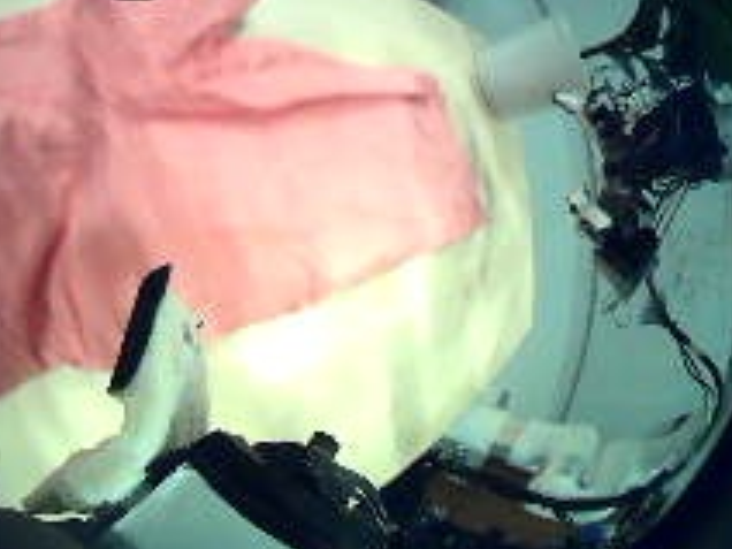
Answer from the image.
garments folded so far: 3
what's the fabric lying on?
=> it's lying on a pale, yellowish-white surface with a rounded edge.
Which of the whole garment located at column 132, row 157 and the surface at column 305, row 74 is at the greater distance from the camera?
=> the surface at column 305, row 74
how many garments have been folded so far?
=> 3 garments
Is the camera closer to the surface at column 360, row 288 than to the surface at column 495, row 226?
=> yes
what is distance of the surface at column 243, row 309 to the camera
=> 5.9 inches
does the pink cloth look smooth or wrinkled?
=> it's wrinkled, with folds and creases mostly toward the left side.
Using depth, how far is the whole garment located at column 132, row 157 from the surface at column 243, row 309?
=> 4.4 inches
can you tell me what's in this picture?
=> a wrist camera view of a pink piece of clothing spread on a pale rounded surface, with a white gripper finger with a black edge at the lower left and dark cables and equipment around the right side.
